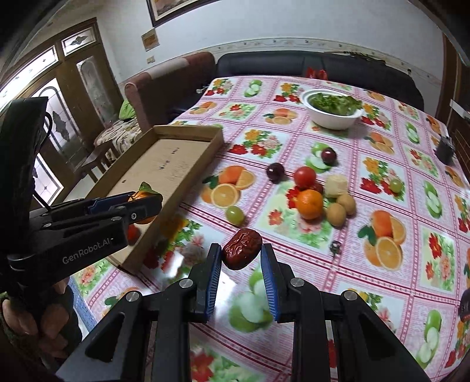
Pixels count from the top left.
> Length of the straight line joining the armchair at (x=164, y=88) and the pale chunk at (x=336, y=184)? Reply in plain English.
Around 148.0 cm, point to point.
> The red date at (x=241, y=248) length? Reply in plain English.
I'd put the red date at (x=241, y=248) at 3.1 cm.
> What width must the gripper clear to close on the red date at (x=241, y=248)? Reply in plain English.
Close to 2.1 cm.
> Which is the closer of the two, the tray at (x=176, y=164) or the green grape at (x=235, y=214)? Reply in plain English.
I'd say the green grape.
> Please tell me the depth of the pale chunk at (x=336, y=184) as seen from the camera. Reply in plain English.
Roughly 21.5 cm.
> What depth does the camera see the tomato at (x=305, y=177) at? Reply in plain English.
The camera is 23.3 cm from the tomato at (x=305, y=177).
